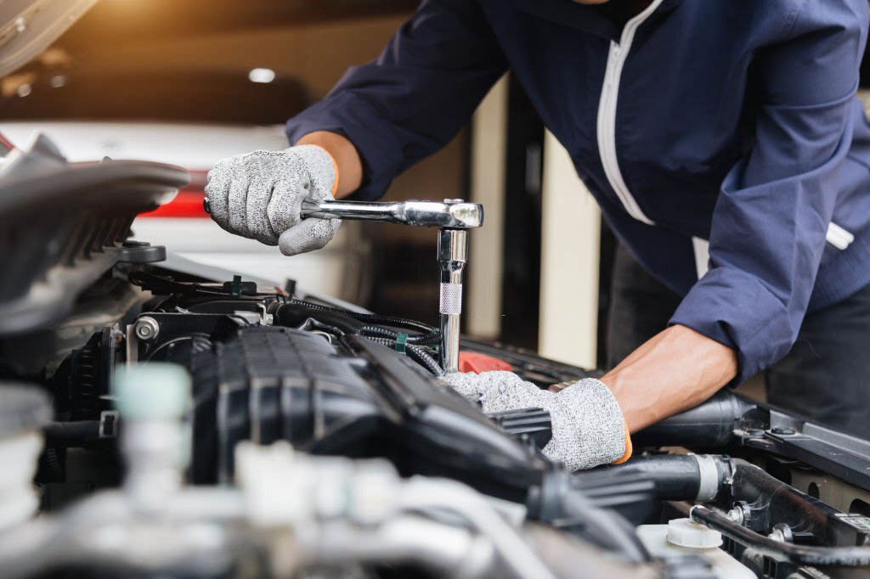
How long do you think the white reservoir cap near 692,535 is in metres? Roughly 0.05m.
